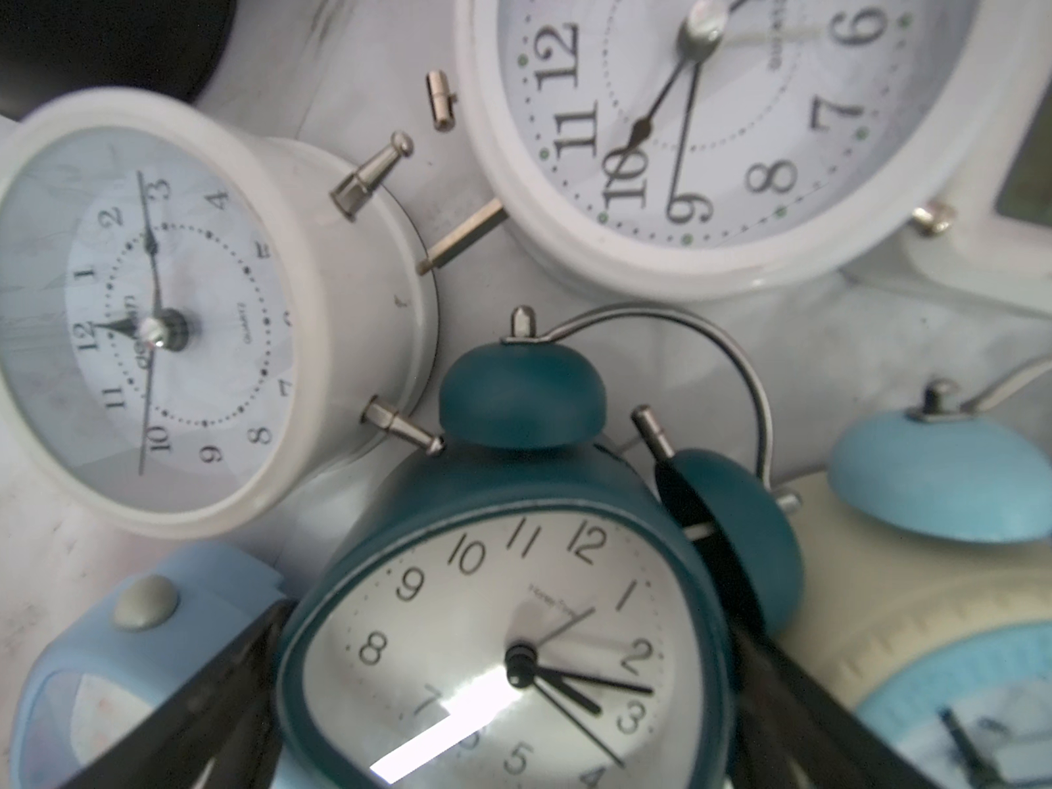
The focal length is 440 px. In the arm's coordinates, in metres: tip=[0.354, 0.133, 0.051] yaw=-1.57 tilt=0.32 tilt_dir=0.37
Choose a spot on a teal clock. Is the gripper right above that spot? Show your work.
Teal clock: pixel (498, 649)
Going straight down, the gripper lands at: (502, 629)
Offset right in the picture ≈ 0.000 m
Offset up in the picture ≈ 0.004 m
Picture right, in the arm's axes = (cos(yaw), sin(yaw)) = (cos(-1.57), sin(-1.57)) = (0.001, -1.000)
Picture up, in the arm's axes = (-sin(yaw), cos(yaw)) = (1.000, 0.001)
Move = offset right * picture right + offset up * picture up = 0.000 * (0.001, -1.000) + 0.004 * (1.000, 0.001) = (0.004, 0.000) m
Target = tip + move = (0.354, 0.133) + (0.004, 0.000) = (0.358, 0.133) m
Length of the move = sqrt(0.004^2 + 0.000^2) = 0.004 m
Lined up (within 0.02 m)? 0.004 < 0.02, so yes
